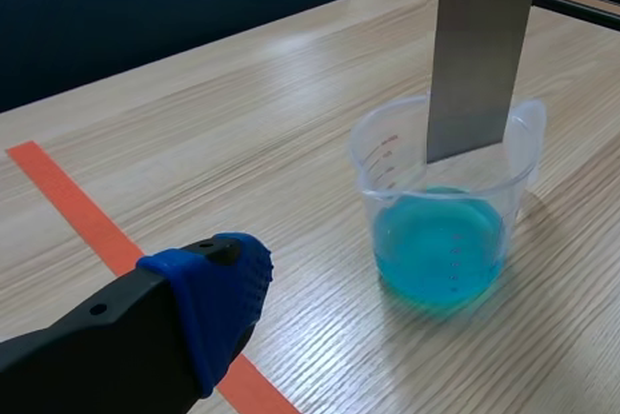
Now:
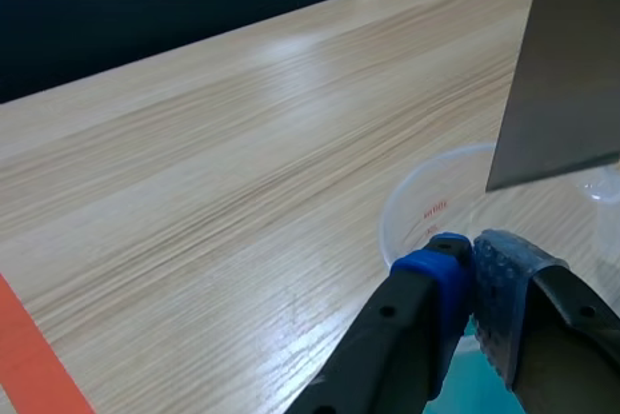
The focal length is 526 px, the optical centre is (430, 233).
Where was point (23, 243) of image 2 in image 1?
[106, 182]
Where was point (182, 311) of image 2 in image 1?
[222, 222]
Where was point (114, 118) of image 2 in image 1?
[160, 97]
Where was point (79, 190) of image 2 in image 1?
[141, 147]
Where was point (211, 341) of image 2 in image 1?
hidden
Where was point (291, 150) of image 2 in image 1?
[297, 118]
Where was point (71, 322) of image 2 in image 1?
[147, 229]
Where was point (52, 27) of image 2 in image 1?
[107, 29]
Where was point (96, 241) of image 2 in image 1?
[158, 180]
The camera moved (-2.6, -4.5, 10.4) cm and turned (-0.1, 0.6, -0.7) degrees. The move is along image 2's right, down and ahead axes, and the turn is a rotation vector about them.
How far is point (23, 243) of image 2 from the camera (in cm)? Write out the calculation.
Match in image 1: (106, 182)
Lens distortion: too large to triangulate
Depth by eye ≈ 26.5 cm
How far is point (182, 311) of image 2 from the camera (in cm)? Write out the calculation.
Match in image 1: (222, 222)
Lens distortion: small
With the camera's turn undone = (222, 222) rotated by (0.1, -0.6, 0.7) degrees = (216, 218)
Parallax in y = 218 − 311 = -93 px
Pixels from centre = 218 − 233 = -15 px
Depth = (focal length × move down − pixels from centre × move ahead) ÷ parallax = (526 × (-4.5) − (-15) × 10.4) ÷ (-93) = (-2367 − (-156)) ÷ (-93) = -2211 ÷ (-93) = 23.8 cm
